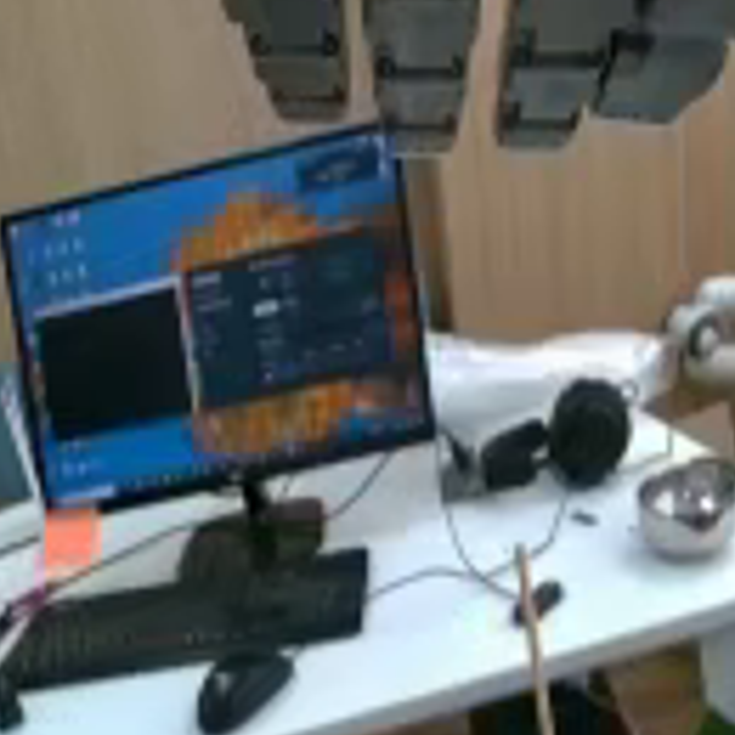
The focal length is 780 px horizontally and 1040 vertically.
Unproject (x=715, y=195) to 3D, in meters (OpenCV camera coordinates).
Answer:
(1.269, -0.473, 2.861)

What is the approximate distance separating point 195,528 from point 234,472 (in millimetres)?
149

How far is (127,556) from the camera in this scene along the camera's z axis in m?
1.139

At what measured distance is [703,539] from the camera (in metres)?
0.811

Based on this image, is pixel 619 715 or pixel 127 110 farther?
pixel 127 110

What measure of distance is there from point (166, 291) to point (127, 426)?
150 mm

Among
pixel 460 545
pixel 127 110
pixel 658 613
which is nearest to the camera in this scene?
pixel 658 613

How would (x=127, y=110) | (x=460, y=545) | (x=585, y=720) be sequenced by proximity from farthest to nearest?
(x=127, y=110)
(x=585, y=720)
(x=460, y=545)

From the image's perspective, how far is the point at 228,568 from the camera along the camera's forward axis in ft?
3.314

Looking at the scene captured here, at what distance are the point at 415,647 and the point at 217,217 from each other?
51.4cm

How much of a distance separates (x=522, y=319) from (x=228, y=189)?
1839 mm

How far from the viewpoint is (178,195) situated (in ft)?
3.440

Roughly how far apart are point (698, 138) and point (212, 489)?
2377mm

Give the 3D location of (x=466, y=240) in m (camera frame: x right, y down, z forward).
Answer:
(0.336, -0.323, 2.676)

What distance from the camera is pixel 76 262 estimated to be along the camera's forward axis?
105.5 centimetres

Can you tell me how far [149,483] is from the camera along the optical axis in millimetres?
1059

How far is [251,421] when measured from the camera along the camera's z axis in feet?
3.448

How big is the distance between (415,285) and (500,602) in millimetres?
351

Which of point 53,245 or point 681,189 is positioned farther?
point 681,189

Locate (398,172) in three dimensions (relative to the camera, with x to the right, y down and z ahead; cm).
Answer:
(4.0, -19.2, 103.6)

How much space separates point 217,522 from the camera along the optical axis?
1.149 m

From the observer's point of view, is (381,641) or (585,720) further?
(585,720)

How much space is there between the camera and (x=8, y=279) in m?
1.062
